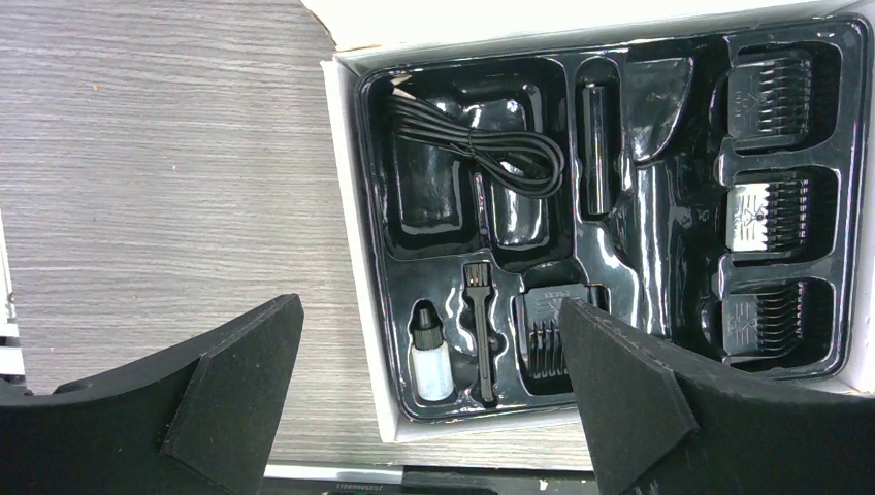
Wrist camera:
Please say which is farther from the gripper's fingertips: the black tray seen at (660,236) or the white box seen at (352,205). the black tray
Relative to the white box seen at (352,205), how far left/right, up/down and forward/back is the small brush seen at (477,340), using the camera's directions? right: 6.4 centimeters, down: 7.2 centimeters, forward: 2.4 centimeters
